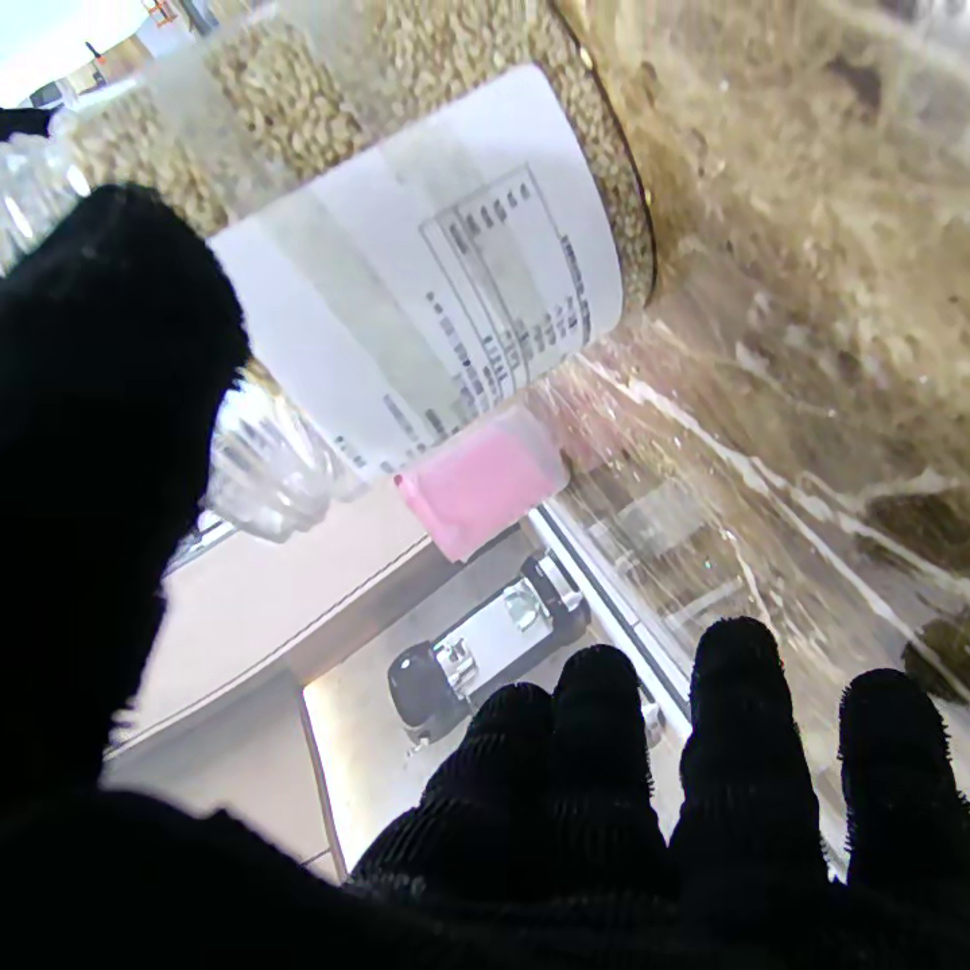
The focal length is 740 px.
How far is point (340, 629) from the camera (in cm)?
87.0
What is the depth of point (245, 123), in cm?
10.6
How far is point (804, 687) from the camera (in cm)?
25.1
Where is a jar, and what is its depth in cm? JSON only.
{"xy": [379, 143], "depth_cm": 10.9}
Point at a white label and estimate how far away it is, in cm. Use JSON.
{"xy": [426, 274], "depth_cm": 11.5}
